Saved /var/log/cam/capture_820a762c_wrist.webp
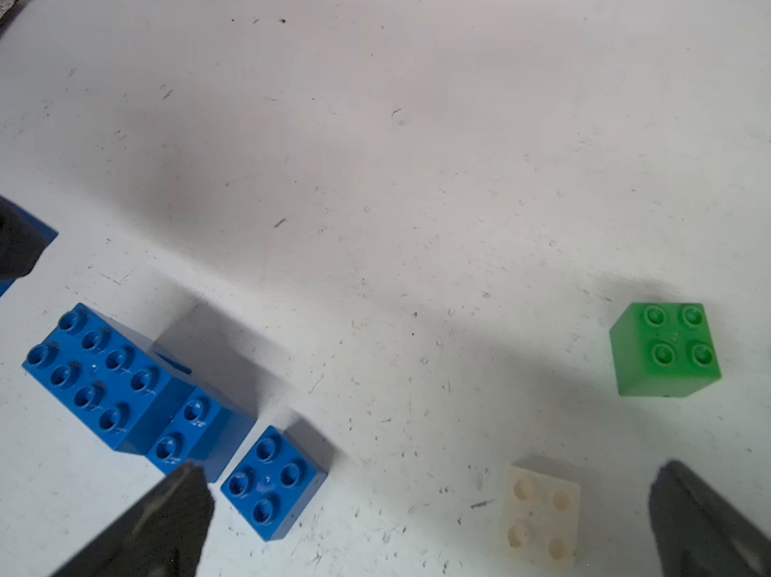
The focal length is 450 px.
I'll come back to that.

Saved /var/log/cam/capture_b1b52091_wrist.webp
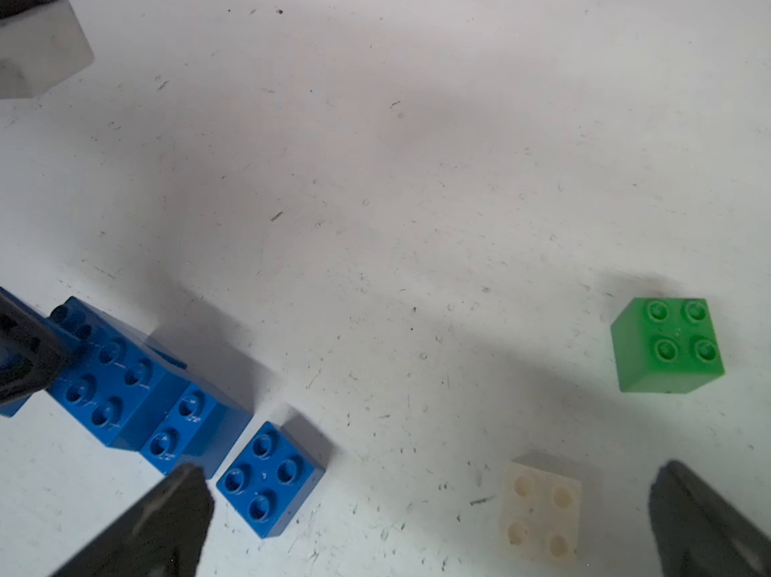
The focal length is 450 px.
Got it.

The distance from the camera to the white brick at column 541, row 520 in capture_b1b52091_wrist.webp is 182 millimetres.
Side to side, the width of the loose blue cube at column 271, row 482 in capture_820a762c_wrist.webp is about 34 millimetres.
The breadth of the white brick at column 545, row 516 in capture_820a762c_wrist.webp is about 32 millimetres.
